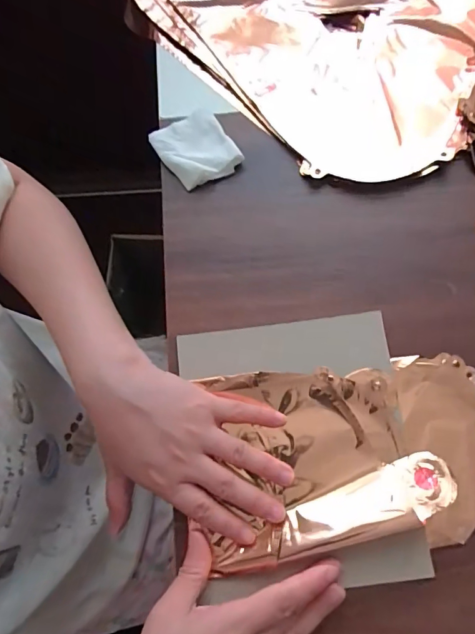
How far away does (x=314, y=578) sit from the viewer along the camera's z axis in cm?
24.3

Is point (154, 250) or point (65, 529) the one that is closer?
point (65, 529)

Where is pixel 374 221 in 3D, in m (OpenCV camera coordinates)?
(0.122, -0.081, 0.356)

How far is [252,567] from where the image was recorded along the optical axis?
0.267m

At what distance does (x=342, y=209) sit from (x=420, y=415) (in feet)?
0.615

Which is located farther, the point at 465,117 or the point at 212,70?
the point at 212,70

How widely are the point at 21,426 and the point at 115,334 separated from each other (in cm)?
10.3

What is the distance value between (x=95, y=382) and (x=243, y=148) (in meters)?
0.252

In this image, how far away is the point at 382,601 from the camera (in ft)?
0.846

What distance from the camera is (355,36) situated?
1.432 feet

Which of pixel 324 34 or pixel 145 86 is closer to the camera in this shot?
pixel 324 34

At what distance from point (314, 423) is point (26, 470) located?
0.223 m

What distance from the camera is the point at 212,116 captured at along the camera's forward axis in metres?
0.403

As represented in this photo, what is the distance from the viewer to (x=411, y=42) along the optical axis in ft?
1.388

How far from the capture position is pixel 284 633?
238mm

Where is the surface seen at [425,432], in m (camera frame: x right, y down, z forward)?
(0.140, 0.086, 0.288)

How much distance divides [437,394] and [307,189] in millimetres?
209

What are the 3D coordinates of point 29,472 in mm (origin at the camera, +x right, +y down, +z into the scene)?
(-159, 122, 321)

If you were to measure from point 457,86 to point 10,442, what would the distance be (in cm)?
49.2

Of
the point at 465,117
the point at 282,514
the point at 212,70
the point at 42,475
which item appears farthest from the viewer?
the point at 212,70

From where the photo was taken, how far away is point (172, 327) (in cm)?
33.8

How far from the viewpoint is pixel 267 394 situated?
1.017 feet

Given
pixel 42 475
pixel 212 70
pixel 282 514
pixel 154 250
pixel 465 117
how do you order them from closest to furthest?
pixel 282 514
pixel 42 475
pixel 465 117
pixel 212 70
pixel 154 250
